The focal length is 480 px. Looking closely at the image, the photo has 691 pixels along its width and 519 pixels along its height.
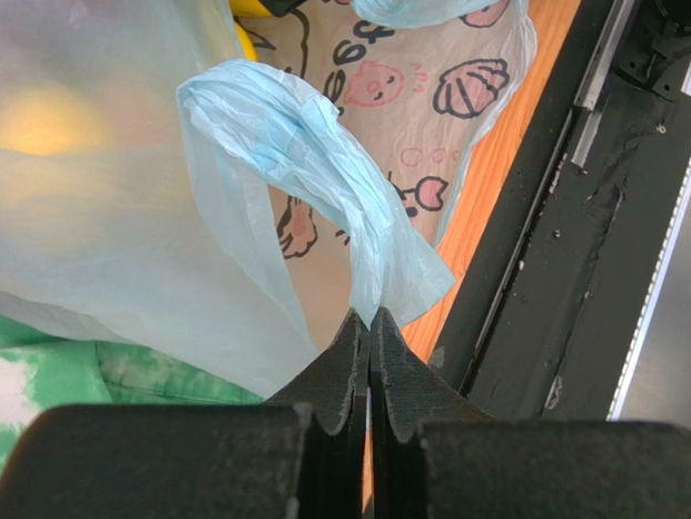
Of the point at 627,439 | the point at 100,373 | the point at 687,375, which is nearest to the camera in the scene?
the point at 627,439

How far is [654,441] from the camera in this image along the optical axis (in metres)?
0.031

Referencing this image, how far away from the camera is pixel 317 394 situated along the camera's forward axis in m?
0.083

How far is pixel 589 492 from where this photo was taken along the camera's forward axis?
2.9cm

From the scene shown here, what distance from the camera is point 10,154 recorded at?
0.277 m

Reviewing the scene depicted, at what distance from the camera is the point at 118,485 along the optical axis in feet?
0.102

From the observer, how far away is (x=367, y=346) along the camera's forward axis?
0.372 feet

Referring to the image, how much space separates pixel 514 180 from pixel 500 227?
0.143ft

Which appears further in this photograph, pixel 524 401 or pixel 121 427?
pixel 524 401

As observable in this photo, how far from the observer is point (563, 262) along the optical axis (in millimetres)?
386

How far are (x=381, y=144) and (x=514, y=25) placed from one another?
0.357ft

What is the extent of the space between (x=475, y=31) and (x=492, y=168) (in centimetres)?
12.6

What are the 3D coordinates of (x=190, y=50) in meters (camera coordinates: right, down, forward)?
(-0.093, -0.126, 0.294)

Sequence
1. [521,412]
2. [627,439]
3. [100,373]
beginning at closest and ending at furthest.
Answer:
[627,439]
[100,373]
[521,412]

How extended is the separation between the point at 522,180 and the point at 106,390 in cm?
33.9

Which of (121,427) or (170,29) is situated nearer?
(121,427)

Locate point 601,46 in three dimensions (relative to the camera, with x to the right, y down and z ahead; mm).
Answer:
(237, -198, 429)

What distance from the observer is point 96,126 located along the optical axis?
0.288 meters

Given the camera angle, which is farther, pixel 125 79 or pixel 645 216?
pixel 645 216

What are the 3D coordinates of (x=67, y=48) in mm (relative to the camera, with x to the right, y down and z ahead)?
(-163, -124, 289)

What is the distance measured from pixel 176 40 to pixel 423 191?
17.4cm

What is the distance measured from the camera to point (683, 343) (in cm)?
39.5
